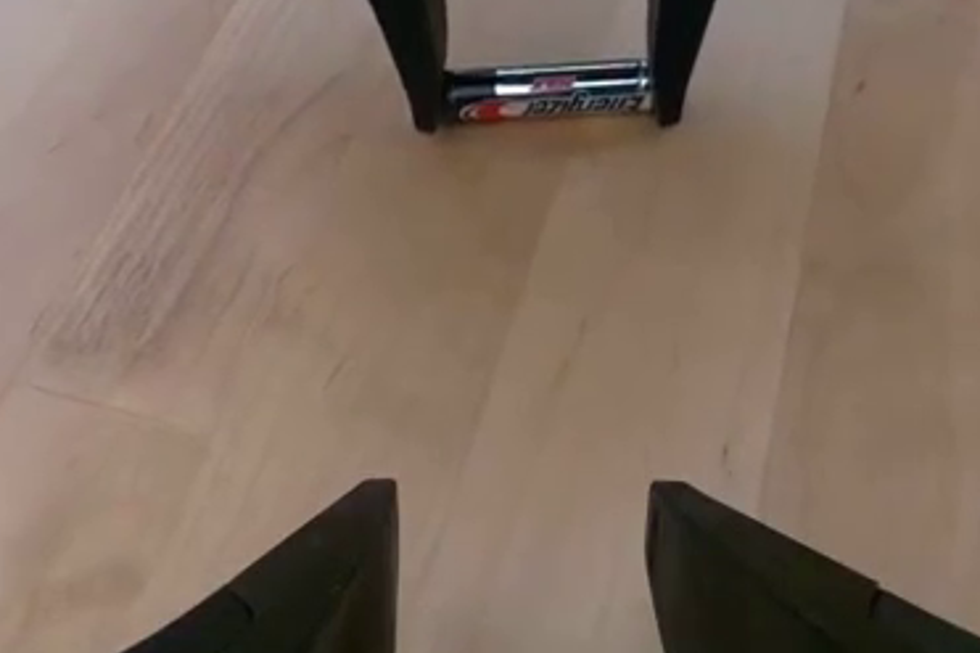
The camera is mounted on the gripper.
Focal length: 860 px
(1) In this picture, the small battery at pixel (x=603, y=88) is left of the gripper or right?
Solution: Right
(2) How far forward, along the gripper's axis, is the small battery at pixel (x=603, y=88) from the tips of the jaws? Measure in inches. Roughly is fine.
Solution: 3 inches
